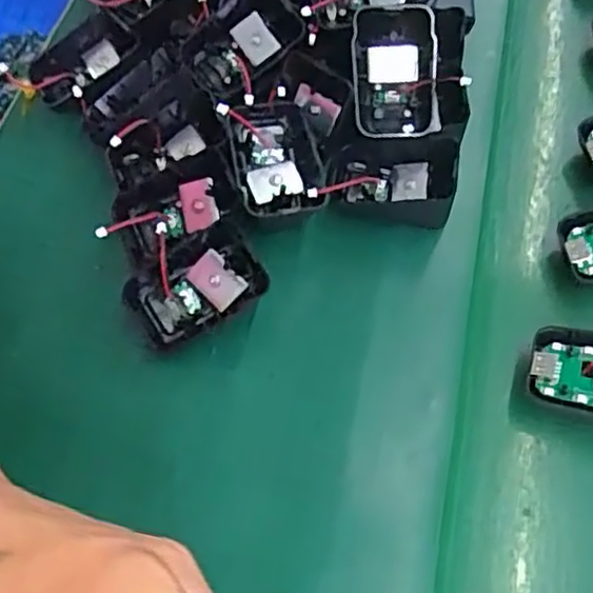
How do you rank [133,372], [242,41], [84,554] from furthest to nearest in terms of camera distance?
[242,41] > [133,372] > [84,554]

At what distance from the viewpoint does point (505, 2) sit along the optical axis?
468 millimetres

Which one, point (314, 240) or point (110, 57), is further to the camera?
point (110, 57)

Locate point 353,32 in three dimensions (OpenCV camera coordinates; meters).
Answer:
(0.031, -0.143, 0.372)

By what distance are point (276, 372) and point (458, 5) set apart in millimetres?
247

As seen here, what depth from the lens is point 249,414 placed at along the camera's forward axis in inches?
13.75

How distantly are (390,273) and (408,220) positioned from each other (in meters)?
0.034

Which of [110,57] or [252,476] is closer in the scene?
[252,476]

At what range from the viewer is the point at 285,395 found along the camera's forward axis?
351 millimetres

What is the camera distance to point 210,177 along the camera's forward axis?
38.0cm

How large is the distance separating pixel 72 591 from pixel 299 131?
0.253 m

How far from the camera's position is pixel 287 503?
12.97 inches

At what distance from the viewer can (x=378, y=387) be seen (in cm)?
35.0

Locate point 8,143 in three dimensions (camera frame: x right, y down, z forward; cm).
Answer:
(-17.1, -9.2, 43.7)

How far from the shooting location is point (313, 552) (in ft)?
1.048

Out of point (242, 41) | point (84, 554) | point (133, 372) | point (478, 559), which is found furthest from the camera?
point (242, 41)

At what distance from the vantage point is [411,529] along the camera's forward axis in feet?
1.061

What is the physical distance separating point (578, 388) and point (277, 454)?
0.148 m

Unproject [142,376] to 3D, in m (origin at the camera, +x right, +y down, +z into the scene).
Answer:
(-0.074, 0.038, 0.358)

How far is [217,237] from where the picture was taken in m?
0.360

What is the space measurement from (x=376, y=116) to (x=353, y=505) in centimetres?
21.0

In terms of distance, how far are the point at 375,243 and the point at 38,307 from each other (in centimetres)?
17.6

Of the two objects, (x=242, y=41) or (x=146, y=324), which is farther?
(x=242, y=41)
